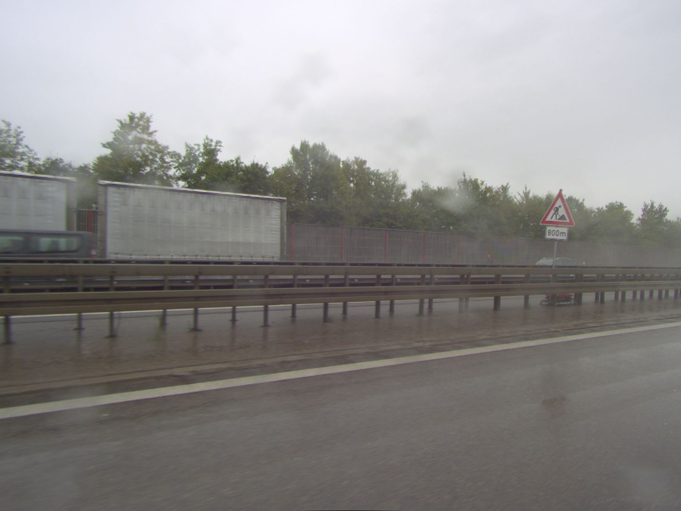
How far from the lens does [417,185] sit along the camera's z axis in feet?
134

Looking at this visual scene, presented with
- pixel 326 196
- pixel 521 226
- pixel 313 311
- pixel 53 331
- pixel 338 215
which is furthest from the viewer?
pixel 326 196

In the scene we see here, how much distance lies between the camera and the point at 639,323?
968 cm

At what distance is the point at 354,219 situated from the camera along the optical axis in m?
33.1

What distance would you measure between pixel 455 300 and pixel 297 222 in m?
10.3

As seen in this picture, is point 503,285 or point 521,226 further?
point 521,226

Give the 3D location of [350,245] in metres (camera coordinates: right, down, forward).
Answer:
(0.79, -0.69, 31.83)

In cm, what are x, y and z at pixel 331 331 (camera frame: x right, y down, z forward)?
(-17, 139, 795)

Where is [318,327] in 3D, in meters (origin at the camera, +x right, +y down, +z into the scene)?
(-0.43, 1.38, 8.39)

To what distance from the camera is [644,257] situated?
459 inches

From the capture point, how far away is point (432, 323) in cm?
893

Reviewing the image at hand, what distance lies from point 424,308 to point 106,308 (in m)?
7.28

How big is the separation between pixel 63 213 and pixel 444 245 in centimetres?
2833

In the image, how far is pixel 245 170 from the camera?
2855cm

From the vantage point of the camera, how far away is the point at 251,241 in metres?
19.6

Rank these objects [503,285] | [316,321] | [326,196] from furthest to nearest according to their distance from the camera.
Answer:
1. [326,196]
2. [503,285]
3. [316,321]

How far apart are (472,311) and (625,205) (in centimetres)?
572

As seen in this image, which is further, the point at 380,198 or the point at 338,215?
the point at 380,198

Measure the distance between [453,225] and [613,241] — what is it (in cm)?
2650

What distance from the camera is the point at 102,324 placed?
715 centimetres

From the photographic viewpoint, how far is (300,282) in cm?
968

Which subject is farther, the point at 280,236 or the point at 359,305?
the point at 280,236

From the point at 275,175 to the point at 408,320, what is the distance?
25968mm
